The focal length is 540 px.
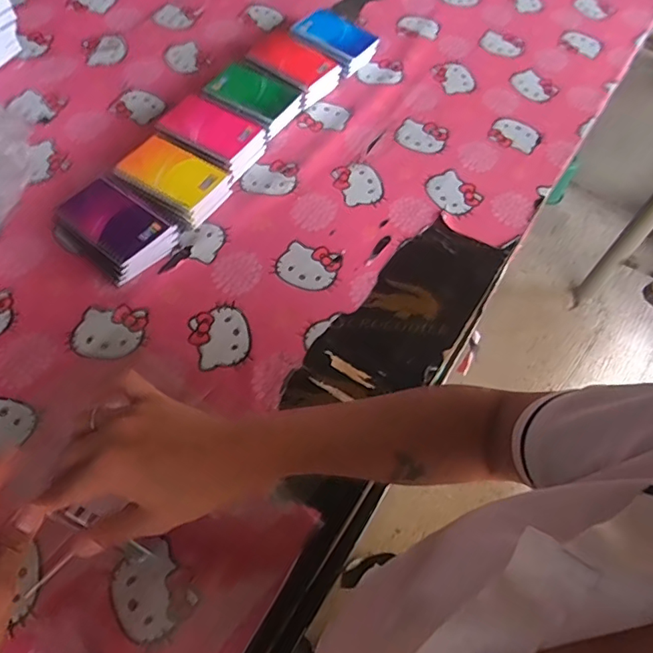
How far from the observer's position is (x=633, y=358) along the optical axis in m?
1.87

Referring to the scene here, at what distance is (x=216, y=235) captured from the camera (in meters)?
0.72

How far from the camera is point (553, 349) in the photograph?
1.81m

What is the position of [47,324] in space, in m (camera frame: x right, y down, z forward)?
(-0.334, -0.003, 0.643)

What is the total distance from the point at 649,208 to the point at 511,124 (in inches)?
39.87

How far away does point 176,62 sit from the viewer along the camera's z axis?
920 millimetres

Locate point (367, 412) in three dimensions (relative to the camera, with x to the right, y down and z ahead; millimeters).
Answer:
(30, 62, 391)

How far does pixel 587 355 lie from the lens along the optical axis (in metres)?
1.84

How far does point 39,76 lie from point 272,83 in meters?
0.38

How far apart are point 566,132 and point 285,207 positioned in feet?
1.68

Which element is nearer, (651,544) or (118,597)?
(651,544)

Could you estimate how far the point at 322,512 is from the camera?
547 mm

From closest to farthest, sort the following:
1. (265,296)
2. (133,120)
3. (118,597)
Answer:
(118,597) → (265,296) → (133,120)

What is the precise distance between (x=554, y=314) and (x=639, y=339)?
0.32 metres

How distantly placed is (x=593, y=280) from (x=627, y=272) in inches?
4.23

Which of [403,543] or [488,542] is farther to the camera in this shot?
[403,543]

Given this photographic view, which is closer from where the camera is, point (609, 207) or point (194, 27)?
point (194, 27)

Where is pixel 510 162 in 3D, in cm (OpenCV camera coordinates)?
(29.5, -26.2, 86.2)

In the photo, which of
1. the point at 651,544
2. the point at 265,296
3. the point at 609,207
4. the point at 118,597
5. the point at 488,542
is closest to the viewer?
the point at 651,544

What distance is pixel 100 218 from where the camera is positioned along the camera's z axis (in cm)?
67.8

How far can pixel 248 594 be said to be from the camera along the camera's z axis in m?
0.51

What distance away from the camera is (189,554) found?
20.42 inches

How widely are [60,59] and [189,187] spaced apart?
41.9cm
